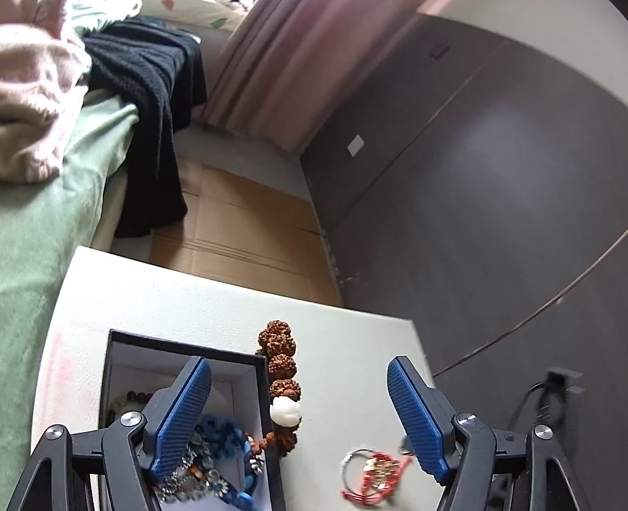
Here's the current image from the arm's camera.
[request] What's the camera's distance to point 353,209 in mm? Leave out the unit.
[reply] 1190
[request] What's the camera's distance to point 463,499 in mm? Leave out the unit.
[reply] 40
[request] What's the camera's distance to point 216,177 in mm? Leave out the unit.
[reply] 1158
[request] What's the camera's distance to point 427,284 in mm? Leave out the unit.
[reply] 806
[request] What's the camera's distance to point 255,241 in mm? Leave out the unit.
[reply] 1045
[request] What's the camera's distance to point 433,193 in mm? Leave out the unit.
[reply] 872
[request] How much distance lies between point 255,241 and point 216,177, point to point in mm? Leave out the unit.
[reply] 364
[request] How far does the camera sit from point 149,69 in mm? Leave out the unit.
[reply] 432
